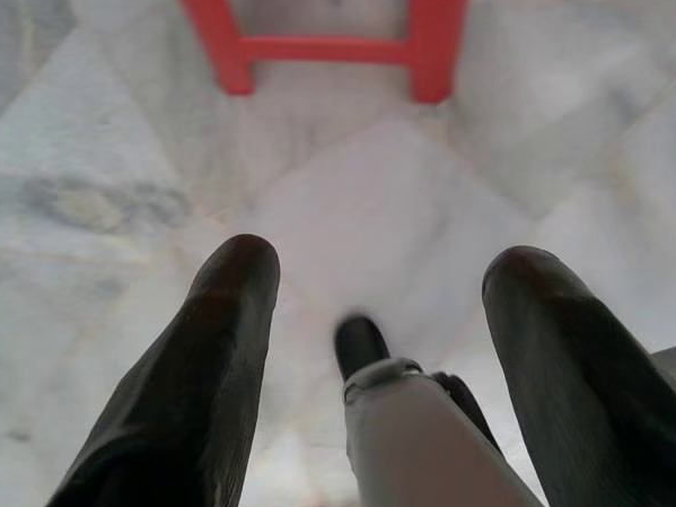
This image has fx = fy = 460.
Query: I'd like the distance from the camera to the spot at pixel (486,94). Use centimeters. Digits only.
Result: 64.3
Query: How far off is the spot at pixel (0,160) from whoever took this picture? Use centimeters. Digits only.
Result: 68.4
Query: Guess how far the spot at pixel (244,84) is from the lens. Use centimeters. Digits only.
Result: 62.6
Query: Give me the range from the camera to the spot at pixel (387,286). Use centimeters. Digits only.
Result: 64.0
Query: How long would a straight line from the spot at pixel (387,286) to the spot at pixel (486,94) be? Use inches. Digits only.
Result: 12.1
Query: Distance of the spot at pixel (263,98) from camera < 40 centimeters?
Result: no
